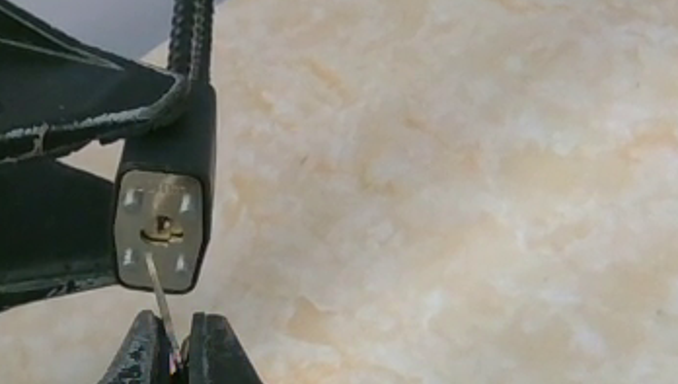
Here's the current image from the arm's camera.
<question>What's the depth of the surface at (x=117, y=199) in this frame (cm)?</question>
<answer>Estimated at 15.4 centimetres.</answer>
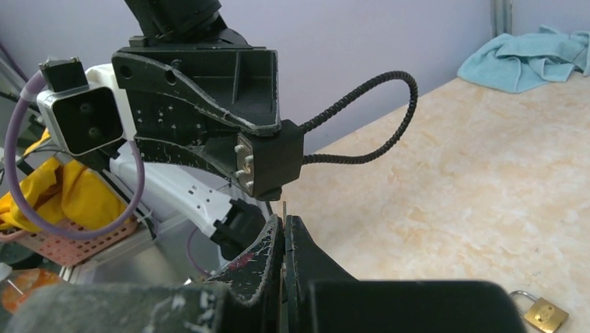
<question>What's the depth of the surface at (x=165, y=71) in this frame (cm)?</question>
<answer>Estimated at 19.6 centimetres.</answer>
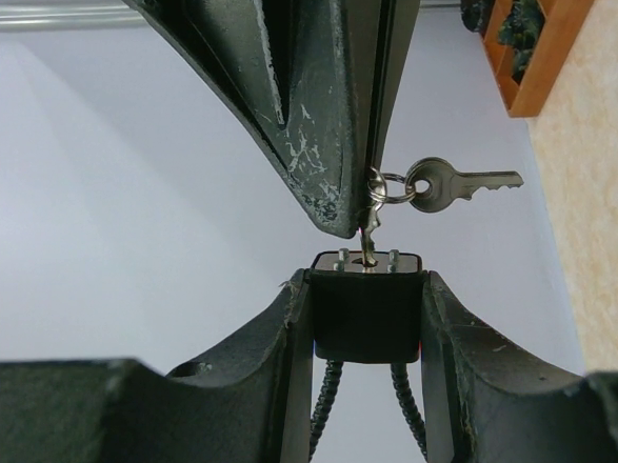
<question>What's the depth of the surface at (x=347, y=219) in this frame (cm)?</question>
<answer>Estimated at 12.4 centimetres.</answer>
